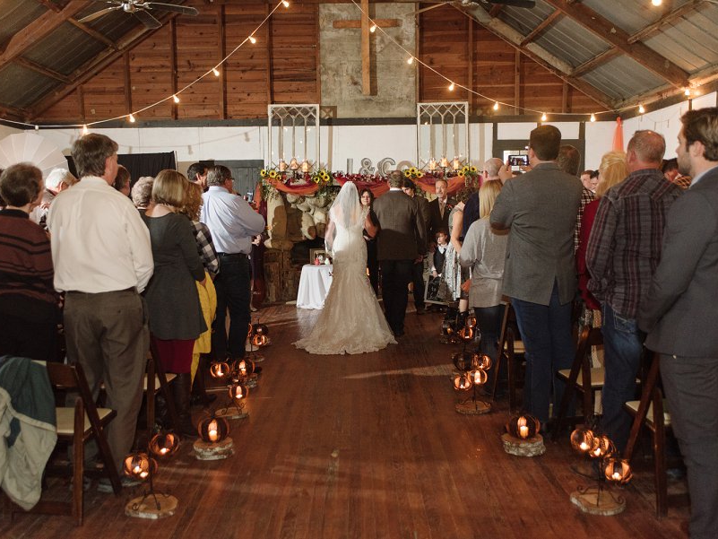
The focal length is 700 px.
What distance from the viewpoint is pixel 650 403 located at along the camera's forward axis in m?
2.85

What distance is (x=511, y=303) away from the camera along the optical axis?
3982 mm

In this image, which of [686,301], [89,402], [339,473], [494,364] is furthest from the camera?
[494,364]

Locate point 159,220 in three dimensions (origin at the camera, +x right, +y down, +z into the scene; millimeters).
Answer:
(-1072, -264, 3731)

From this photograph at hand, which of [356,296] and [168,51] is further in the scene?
[168,51]

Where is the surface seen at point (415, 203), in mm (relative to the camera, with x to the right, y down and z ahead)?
(579, -680, 7177)

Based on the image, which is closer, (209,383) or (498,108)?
(209,383)

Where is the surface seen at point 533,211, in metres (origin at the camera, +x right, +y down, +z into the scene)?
(0.90, -0.30, 3.63)

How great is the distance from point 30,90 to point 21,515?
1057 cm

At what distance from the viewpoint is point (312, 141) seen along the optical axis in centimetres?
1246

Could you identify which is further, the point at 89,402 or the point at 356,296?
the point at 356,296

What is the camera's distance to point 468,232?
4.73 meters

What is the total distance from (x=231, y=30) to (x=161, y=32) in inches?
49.4

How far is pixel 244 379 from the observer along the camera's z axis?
4.54 metres

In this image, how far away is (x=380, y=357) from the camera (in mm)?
6148

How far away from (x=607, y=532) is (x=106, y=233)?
238 cm

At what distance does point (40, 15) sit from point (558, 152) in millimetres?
8853

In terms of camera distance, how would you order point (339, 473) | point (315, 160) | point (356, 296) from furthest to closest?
1. point (315, 160)
2. point (356, 296)
3. point (339, 473)

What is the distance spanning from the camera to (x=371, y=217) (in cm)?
710

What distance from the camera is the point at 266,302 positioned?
33.1 feet

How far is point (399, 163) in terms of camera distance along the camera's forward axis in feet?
40.8

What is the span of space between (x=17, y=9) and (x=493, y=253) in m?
8.00

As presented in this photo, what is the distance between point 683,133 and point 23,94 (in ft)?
38.8
